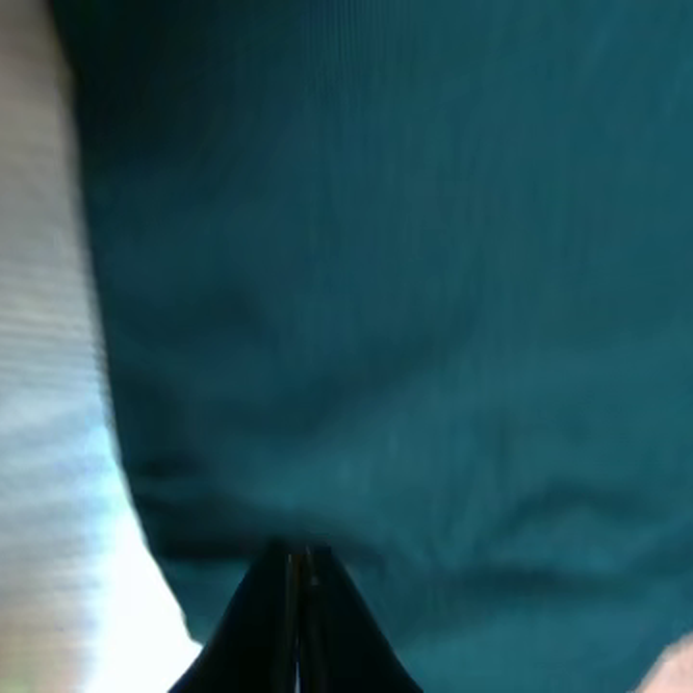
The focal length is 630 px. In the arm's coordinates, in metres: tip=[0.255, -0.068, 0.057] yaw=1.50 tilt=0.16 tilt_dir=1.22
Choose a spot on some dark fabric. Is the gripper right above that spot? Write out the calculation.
Dark fabric: at (503, 233)
Where the gripper would land: (256, 353)
Error right in the picture ≈ 0.059 m
Error up in the picture ≈ 0.028 m
Picture right, in the arm's axes = (cos(yaw), sin(yaw)) = (cos(1.50), sin(1.50)) = (0.071, 0.997)
Picture up, in the arm's axes = (-sin(yaw), cos(yaw)) = (-0.997, 0.071)
Move = error right × picture right + error up × picture up = 0.059 × (0.071, 0.997) + 0.028 × (-0.997, 0.071) = (-0.024, 0.061) m
New position = tip + move = (0.255, -0.068) + (-0.024, 0.061) = (0.231, -0.007) m
Length of the move = √((-0.024)² + 0.061²) = 0.066 m
Lined up (within 0.02 m)? 0.066 ≥ 0.02, so no
